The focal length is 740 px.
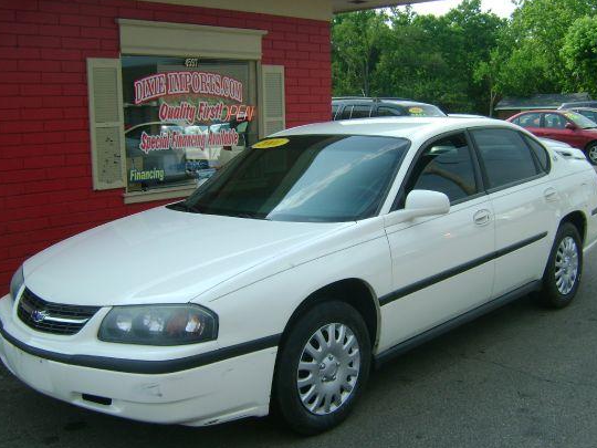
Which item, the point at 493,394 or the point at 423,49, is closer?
the point at 493,394

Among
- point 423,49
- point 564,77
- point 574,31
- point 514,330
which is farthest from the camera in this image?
point 423,49

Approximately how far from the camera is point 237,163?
5.50 meters

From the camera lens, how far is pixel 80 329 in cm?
346

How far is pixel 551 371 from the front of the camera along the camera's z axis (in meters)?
4.79

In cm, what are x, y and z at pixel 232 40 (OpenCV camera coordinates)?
(-78, -217, 880)

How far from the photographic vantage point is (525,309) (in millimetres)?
6202

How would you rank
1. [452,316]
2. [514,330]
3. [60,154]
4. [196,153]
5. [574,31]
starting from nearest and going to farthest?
[452,316]
[514,330]
[60,154]
[196,153]
[574,31]

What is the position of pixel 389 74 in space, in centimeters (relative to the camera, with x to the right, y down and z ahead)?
(689, -1128, 5647)

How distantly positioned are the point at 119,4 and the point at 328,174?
4064 mm

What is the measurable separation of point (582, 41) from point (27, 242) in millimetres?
32843

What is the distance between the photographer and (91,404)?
3.43m

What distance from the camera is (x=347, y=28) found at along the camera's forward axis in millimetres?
55658

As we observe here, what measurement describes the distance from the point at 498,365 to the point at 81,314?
279 centimetres

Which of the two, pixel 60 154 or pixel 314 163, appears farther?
pixel 60 154

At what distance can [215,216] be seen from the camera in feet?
15.3

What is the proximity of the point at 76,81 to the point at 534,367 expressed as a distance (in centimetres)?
505

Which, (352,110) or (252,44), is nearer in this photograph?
(252,44)

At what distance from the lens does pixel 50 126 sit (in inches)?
280

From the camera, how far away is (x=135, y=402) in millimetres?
3284

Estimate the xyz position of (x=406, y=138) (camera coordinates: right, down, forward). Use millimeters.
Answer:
(693, -547, 4793)

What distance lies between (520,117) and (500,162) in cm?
1549

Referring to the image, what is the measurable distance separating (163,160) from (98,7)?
176 centimetres
